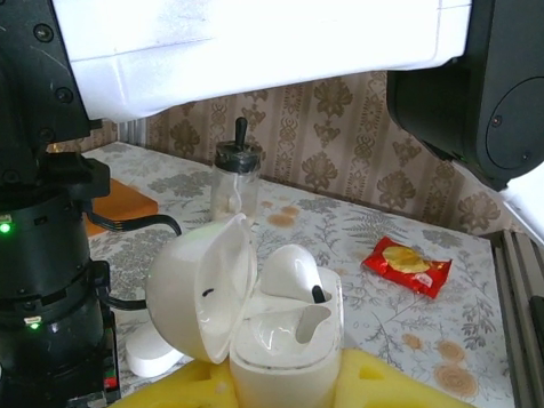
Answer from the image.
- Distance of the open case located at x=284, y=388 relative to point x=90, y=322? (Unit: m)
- Roughly 0.201 metres
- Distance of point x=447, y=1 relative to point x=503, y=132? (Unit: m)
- Roughly 0.073 metres
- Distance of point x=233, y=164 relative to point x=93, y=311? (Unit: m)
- Roughly 0.355 metres
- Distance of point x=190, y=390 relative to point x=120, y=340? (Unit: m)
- Roughly 0.364 metres
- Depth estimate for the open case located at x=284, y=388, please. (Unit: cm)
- Roughly 7.2 centimetres
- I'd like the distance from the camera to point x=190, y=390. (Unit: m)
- Roughly 0.072 metres
